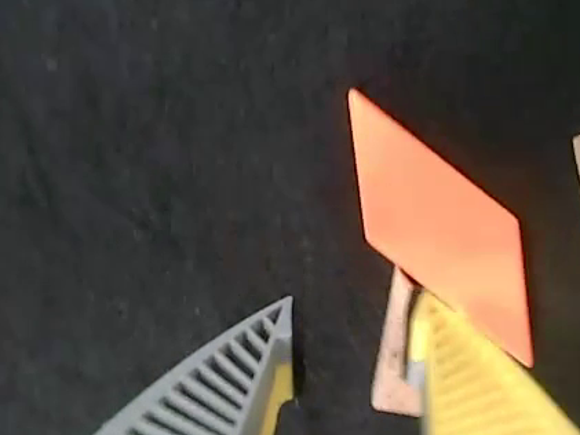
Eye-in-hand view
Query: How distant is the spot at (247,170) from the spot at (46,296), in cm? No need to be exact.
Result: 6 cm
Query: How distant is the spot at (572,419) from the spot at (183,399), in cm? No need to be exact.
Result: 10 cm
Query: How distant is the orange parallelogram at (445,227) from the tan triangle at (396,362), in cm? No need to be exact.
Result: 3 cm
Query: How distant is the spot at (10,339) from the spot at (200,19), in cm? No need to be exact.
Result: 10 cm
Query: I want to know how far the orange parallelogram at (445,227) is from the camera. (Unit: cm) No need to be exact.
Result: 14 cm
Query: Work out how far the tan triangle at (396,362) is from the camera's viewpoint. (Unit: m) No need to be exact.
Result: 0.15 m
